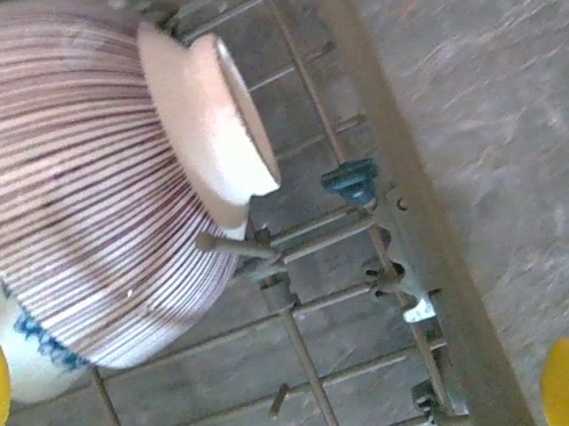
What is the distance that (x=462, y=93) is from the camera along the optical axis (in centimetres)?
22.1

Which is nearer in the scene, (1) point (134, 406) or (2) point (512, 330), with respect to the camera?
(2) point (512, 330)

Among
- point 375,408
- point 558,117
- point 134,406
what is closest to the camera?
point 558,117

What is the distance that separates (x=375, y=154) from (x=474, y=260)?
0.061 meters

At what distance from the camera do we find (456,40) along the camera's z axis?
0.219m

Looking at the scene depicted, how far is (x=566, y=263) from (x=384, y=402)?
9.7cm

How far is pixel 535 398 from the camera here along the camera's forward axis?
231mm

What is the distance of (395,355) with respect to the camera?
239mm

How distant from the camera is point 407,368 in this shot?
23.9cm

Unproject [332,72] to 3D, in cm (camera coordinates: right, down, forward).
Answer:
(2.1, -6.2, 23.0)

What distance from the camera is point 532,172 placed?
220 mm

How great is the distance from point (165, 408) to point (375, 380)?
101 mm

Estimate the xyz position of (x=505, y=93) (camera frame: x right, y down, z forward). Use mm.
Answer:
(92, -50, 218)

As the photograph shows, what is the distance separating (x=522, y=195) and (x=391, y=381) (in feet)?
0.321

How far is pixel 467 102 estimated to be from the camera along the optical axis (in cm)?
22.1

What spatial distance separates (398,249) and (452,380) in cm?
6.0

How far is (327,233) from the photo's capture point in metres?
0.238

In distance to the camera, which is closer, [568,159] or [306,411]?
[568,159]

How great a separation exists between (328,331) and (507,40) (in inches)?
5.75

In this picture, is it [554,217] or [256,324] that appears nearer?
[554,217]

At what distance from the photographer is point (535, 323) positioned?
22.7cm

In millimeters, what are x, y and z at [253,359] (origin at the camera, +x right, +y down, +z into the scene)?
(-14, 67, 251)

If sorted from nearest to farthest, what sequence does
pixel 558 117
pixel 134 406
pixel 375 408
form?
pixel 558 117
pixel 375 408
pixel 134 406
